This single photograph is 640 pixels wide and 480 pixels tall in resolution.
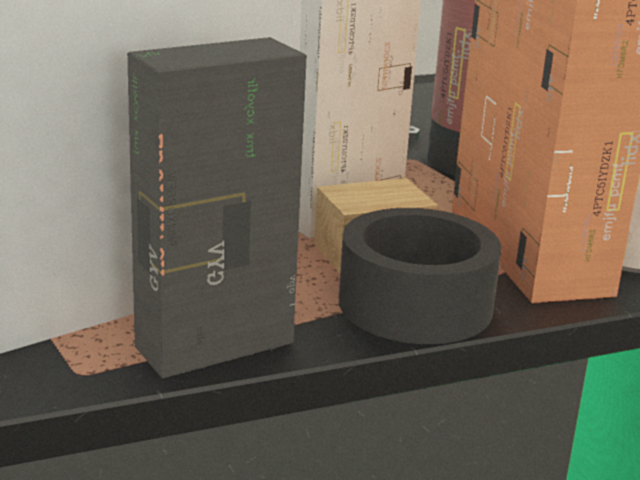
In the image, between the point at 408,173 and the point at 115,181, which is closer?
the point at 115,181

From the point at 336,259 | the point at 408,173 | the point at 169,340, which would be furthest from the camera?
the point at 408,173

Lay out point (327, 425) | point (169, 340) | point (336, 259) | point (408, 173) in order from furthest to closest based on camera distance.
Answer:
point (327, 425) → point (408, 173) → point (336, 259) → point (169, 340)

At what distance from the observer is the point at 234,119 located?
1.865 ft

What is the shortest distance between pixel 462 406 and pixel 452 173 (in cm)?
101.7

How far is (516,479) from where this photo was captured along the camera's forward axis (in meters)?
1.693

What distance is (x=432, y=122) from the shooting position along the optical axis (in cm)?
93.8

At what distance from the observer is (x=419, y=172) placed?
0.927 metres

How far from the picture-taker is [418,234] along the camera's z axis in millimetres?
727

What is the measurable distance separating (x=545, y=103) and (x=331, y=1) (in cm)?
16.0

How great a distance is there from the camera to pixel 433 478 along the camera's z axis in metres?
1.684

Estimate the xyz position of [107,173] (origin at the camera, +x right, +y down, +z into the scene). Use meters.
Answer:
(-0.124, -0.039, 0.627)

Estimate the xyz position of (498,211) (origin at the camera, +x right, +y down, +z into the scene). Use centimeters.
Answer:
(12.7, -2.0, 76.2)

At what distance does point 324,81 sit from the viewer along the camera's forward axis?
744mm

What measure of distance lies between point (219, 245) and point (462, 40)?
37.2 cm

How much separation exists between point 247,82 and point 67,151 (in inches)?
4.60

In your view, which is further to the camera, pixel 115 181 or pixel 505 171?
pixel 505 171

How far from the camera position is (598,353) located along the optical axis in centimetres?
71.3

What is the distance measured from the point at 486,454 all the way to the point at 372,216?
112.2cm

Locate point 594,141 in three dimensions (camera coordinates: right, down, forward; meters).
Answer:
(0.173, -0.062, 0.675)

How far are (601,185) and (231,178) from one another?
253 mm

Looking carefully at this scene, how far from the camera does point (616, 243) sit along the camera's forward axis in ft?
2.337
